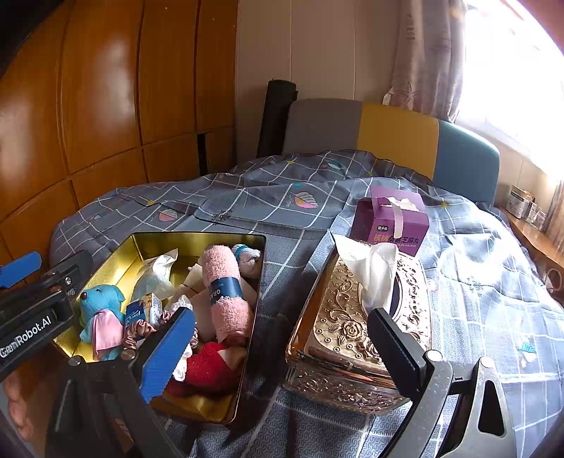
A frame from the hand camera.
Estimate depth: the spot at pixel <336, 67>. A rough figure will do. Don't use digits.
ninety-one centimetres

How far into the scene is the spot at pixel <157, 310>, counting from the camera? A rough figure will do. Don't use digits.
twenty-four centimetres

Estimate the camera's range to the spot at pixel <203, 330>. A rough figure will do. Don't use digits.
twenty-three centimetres

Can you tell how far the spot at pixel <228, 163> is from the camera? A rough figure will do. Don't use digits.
one hundred forty-two centimetres

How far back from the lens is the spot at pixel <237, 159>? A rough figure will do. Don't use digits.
one hundred fifty-one centimetres

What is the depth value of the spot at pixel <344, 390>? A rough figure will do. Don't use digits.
fourteen centimetres

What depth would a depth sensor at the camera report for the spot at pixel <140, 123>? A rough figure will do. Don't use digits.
seventy-three centimetres

